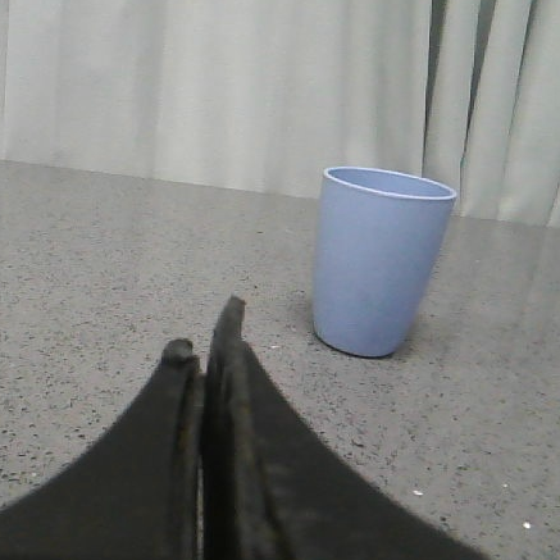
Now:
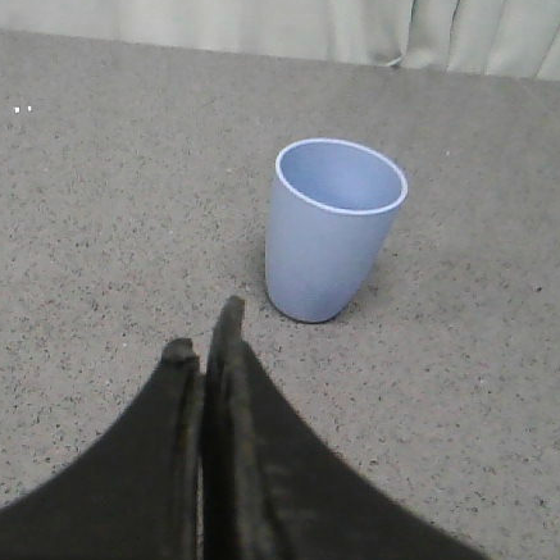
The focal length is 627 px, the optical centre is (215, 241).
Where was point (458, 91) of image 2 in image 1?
[475, 227]
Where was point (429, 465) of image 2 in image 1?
[528, 476]
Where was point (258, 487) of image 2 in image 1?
on the gripper
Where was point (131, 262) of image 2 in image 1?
[169, 303]
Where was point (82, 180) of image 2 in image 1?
[119, 250]
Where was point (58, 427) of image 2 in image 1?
[93, 411]
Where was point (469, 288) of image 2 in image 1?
[529, 347]
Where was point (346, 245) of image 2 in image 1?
[403, 242]
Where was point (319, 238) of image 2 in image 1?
[375, 234]
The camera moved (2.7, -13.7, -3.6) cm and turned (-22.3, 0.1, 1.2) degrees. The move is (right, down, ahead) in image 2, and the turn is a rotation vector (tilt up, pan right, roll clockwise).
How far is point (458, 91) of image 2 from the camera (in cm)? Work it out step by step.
In image 1: (475, 227)
Lens distortion: small
With the camera's turn undone = (475, 227) rotated by (22.3, -0.1, -1.2) degrees = (495, -39)
Shift in y = -39 - 91 = -130 px
Pixels from centre = -39 - 241 = -280 px
Depth = (focal length * move down - pixels from centre * move ahead) / shift = (627 * (-13.7) - (-280) * (-3.6)) / (-130) = (-8589.9 - 1008) / (-130) = -9597.9 / (-130) = 73.8 cm
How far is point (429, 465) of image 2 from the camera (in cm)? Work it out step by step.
In image 1: (528, 476)
Lens distortion: small
With the camera's turn undone = (528, 476) rotated by (22.3, -0.1, -1.2) degrees = (510, 216)
Shift in y = 216 - 465 = -249 px
Pixels from centre = 216 - 241 = -25 px
Depth = (focal length * move down - pixels from centre * move ahead) / shift = (627 * (-13.7) - (-25) * (-3.6)) / (-249) = (-8589.9 - 90) / (-249) = -8679.9 / (-249) = 34.9 cm
